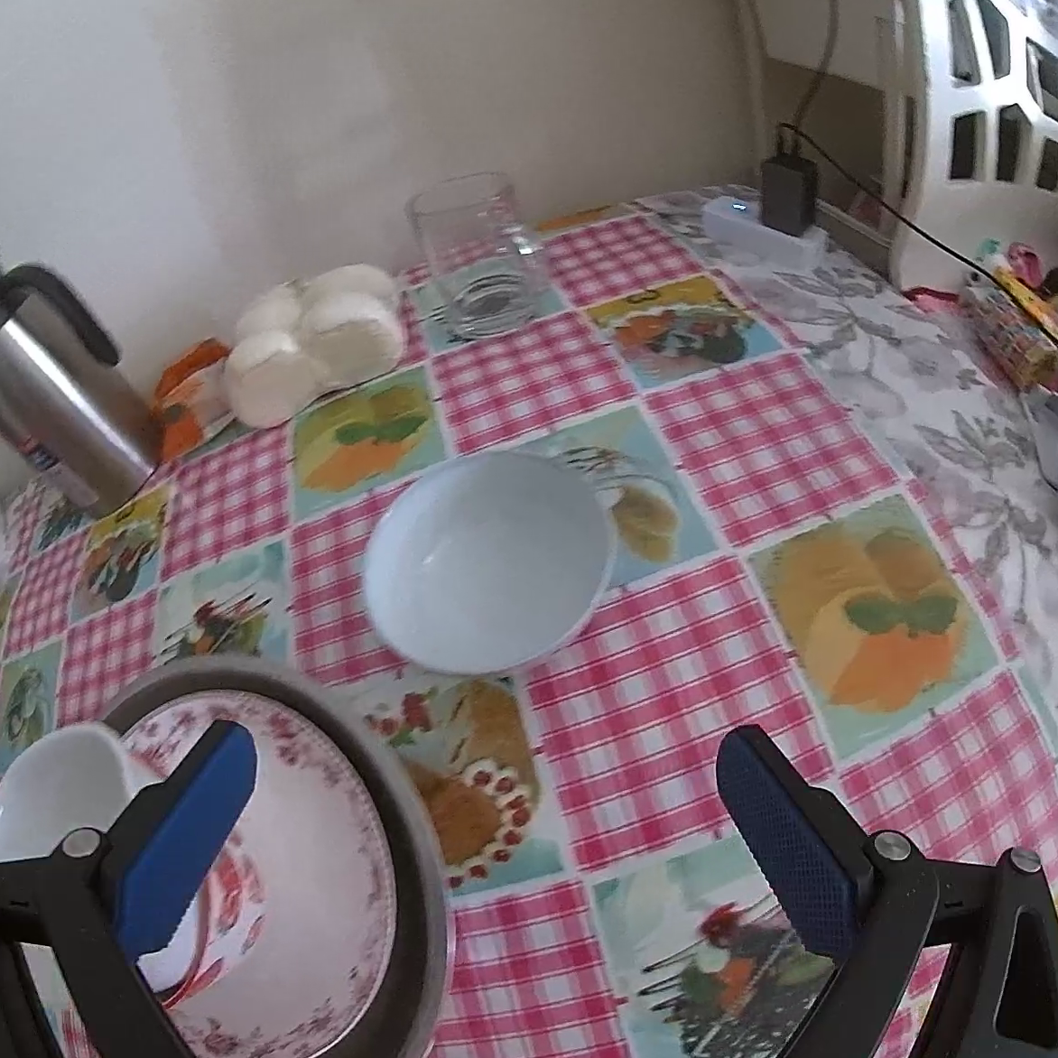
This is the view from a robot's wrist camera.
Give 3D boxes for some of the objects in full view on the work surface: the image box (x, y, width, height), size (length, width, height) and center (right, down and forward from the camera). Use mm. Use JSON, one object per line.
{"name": "white bowl", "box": [363, 452, 252, 222], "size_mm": [112, 102, 48], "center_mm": [-17, 21, 269]}

